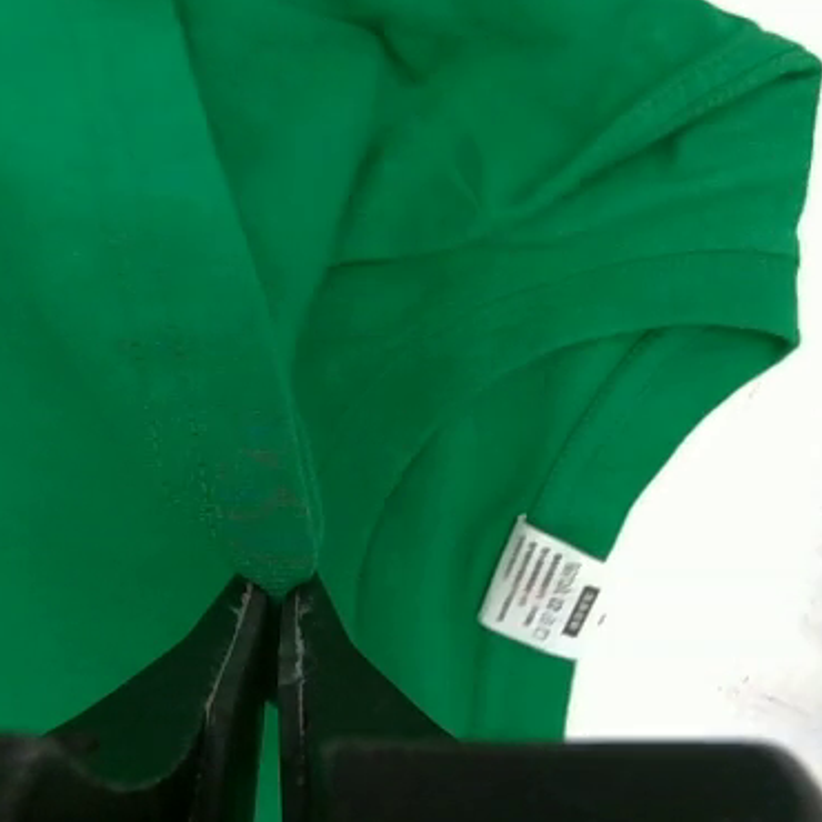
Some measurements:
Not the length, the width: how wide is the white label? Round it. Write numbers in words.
three centimetres

